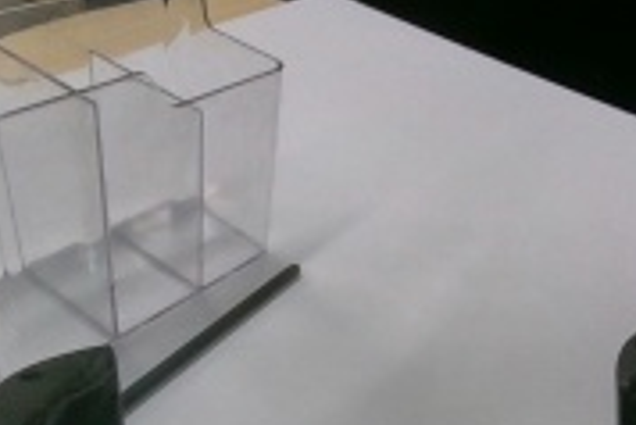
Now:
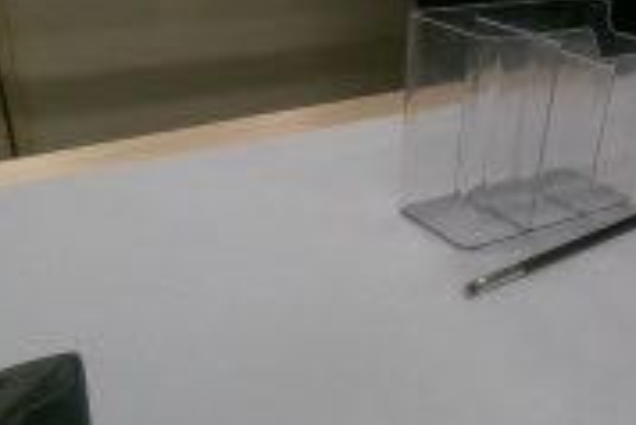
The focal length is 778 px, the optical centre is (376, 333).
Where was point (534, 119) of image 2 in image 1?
[80, 212]
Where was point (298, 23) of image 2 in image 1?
out of view
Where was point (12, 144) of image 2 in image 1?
out of view
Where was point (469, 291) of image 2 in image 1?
out of view
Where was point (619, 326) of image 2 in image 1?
out of view
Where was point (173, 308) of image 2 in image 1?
out of view
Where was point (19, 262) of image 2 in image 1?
out of view
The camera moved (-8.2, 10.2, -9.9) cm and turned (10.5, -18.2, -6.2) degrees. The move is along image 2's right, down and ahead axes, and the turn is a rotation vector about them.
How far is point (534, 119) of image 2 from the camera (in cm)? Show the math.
In image 1: (80, 212)
Lens distortion: small
With the camera's turn undone = (80, 212) rotated by (-10.5, 18.2, 6.2) degrees = (348, 343)
Disparity in y = 343 - 119 = 224 px
Pixels from centre = 343 - 333 = 10 px
Depth = (focal length × move down - pixels from centre × move ahead) / disparity = (778 × 10.2 - 10 × (-9.9)) / 224 = (7935.6 - (-99)) / 224 = 8034.6 / 224 = 35.9 cm
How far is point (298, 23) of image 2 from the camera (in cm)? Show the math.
In image 1: out of view, so can't triangulate
Estimated depth ≈ 165.6 cm
